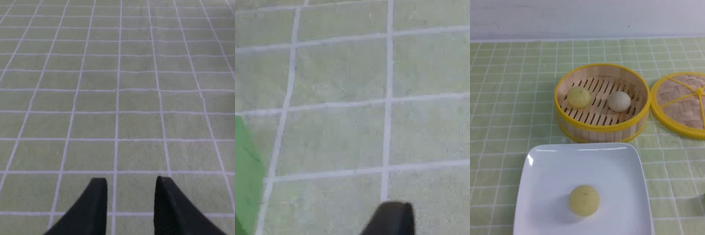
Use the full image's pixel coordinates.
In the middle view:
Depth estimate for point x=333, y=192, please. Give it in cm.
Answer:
27 centimeters
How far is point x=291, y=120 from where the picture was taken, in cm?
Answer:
31 centimeters
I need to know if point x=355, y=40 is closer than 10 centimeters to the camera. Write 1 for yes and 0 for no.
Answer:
0
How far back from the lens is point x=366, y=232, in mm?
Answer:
104 millimeters
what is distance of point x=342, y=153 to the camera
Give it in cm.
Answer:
29 centimeters
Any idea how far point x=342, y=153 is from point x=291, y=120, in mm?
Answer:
33 millimeters
